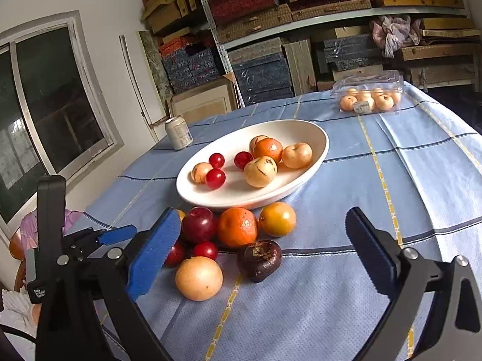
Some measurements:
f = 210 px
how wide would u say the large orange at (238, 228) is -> About 42 mm, judging by the image.
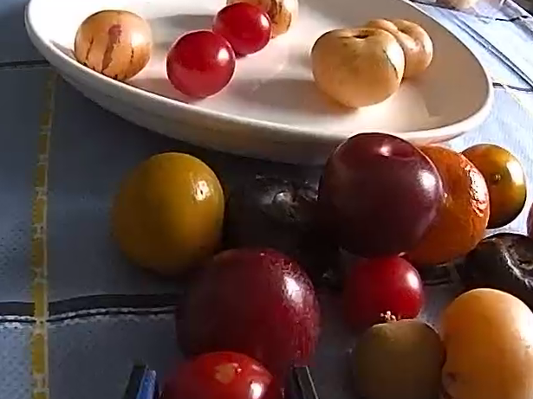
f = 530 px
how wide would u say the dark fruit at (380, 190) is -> About 37 mm, judging by the image.
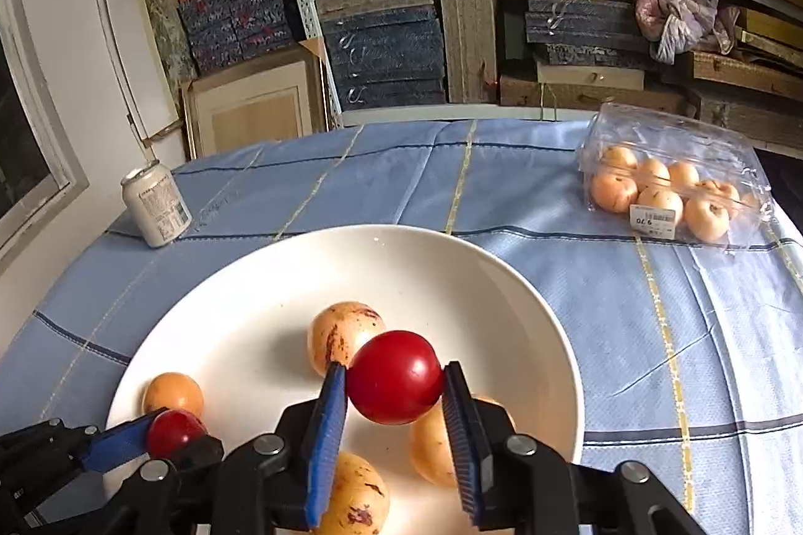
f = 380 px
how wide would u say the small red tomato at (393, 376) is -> About 31 mm, judging by the image.
